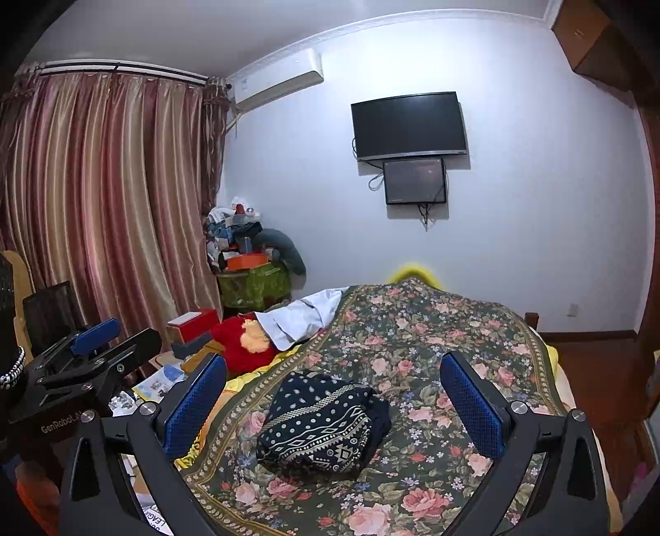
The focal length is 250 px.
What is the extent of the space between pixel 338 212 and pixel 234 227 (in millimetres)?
824

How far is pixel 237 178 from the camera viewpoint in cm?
212.5

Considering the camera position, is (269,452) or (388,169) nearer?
(269,452)

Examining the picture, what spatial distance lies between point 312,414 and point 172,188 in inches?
77.44

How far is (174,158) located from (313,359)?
1.928 m

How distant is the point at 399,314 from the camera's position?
0.887 m

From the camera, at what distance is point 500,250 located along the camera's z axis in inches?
55.35

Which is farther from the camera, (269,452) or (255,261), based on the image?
(255,261)

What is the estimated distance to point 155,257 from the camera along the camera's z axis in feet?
4.954

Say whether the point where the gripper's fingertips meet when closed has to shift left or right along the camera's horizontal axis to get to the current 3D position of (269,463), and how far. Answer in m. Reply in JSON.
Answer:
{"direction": "left", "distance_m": 0.121}

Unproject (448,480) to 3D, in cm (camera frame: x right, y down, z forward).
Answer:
(16.9, 29.6, 25.3)

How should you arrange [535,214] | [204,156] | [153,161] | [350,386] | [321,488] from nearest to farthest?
[321,488] < [350,386] < [535,214] < [153,161] < [204,156]

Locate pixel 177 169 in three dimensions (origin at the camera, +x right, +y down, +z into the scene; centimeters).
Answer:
(-124.1, -87.7, 162.5)

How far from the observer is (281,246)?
6.167 feet

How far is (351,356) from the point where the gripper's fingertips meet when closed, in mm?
597

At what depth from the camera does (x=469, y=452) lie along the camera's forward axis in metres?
0.299

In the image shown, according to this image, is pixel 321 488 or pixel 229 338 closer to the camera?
pixel 321 488

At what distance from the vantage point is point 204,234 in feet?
6.395

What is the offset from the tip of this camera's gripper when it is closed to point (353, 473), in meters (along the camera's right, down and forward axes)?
(0.032, 0.266, 0.178)

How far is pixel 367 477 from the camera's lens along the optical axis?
11.36 inches

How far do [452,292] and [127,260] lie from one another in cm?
224.4

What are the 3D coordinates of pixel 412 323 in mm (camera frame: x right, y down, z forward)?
(279, 158, 849)

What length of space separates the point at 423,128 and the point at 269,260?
145.0 centimetres

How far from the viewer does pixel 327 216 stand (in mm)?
1867

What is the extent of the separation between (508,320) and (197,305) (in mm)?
1988

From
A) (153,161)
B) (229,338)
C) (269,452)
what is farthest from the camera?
(153,161)

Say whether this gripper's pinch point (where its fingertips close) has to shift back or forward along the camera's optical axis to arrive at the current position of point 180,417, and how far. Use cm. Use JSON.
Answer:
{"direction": "back", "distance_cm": 5.9}
